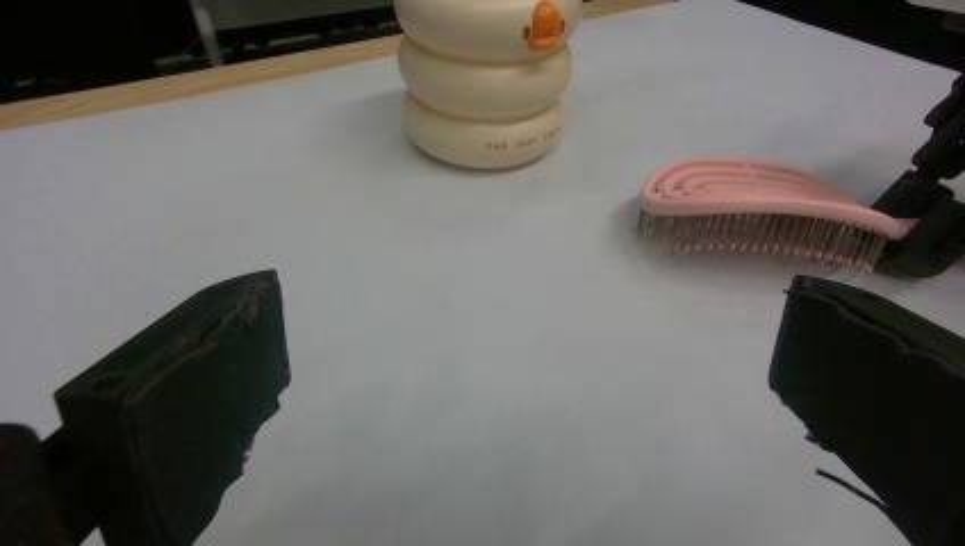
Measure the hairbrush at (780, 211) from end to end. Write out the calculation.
Physical size ≈ 13.0 cm
Opposite edges: (640, 197), (914, 226)
Size in the image = sqrt((914 - 640)^2 + (226 - 197)^2) = 276 px
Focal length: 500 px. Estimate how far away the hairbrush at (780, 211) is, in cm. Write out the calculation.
Depth = focal length * physical size / size in the image = 500 * 13.0 / 276 = 23.6 cm
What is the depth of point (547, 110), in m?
0.289
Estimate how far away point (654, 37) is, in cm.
48.5
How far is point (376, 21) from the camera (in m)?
1.898
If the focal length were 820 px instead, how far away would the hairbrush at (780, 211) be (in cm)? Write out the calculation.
Depth = focal length * physical size / size in the image = 820 * 13.0 / 276 = 38.6 cm
